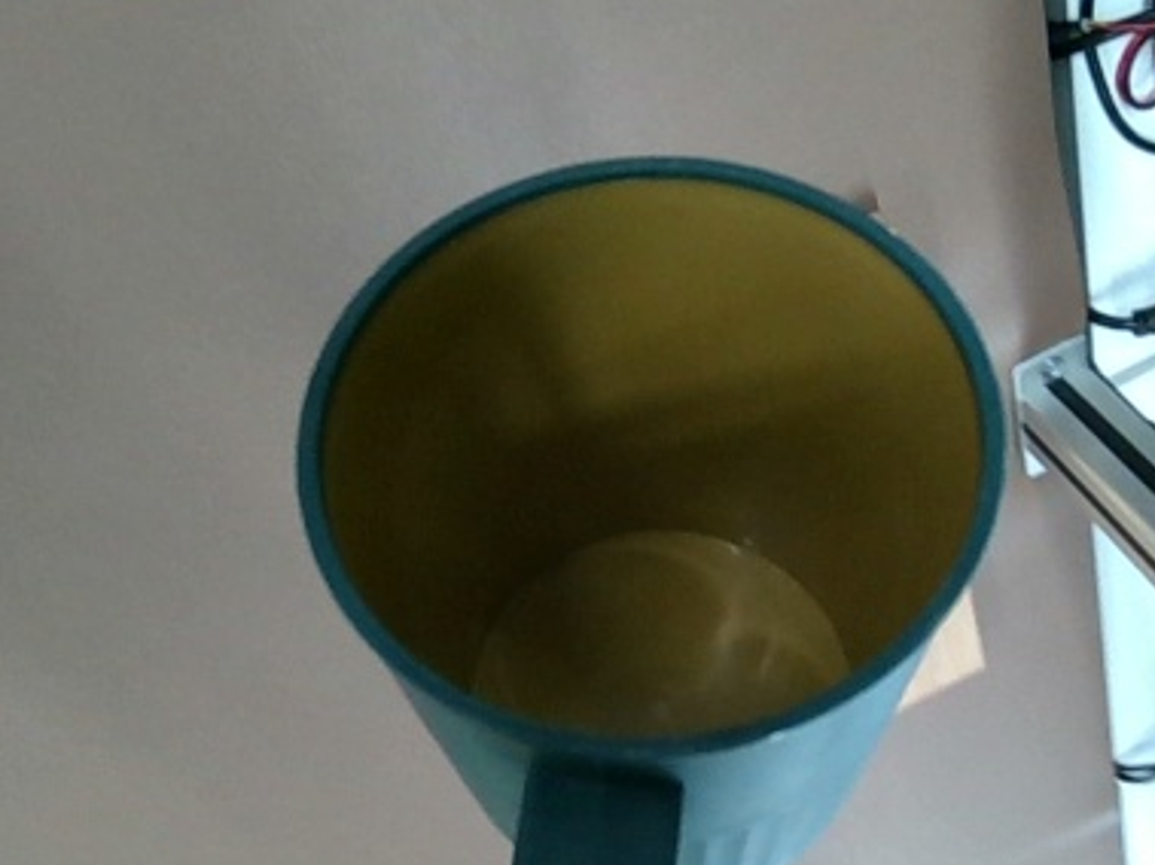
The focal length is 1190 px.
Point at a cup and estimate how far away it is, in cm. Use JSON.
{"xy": [653, 427], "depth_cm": 19.0}
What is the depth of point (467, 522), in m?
0.18
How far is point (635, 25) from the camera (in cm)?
42.1
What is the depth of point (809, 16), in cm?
44.1
